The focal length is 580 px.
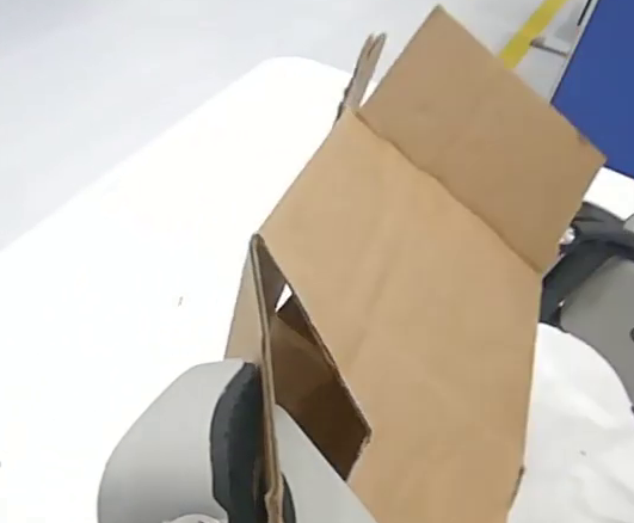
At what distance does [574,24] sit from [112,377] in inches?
132.43

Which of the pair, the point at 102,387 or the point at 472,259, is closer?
the point at 472,259

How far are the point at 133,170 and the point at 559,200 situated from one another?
1.398 ft

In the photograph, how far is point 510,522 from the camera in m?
0.338

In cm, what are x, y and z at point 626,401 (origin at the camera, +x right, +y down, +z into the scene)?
(23.0, 10.2, 43.2)

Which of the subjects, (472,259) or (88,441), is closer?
(472,259)

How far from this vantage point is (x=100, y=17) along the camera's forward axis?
2487mm

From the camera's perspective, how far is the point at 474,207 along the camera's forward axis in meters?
0.204

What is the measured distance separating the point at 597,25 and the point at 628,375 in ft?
3.357

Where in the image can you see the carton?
(417,285)

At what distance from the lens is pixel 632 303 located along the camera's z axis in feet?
0.679

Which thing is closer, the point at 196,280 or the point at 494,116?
the point at 494,116

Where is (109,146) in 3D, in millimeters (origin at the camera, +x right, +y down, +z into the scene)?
(-640, -354, 1837)

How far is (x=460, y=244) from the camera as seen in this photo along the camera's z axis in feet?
0.623

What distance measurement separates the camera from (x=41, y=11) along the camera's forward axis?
97.12 inches

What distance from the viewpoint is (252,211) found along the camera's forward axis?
0.530 metres

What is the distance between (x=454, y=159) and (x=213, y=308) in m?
0.269

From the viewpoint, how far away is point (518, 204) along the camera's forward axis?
0.674ft
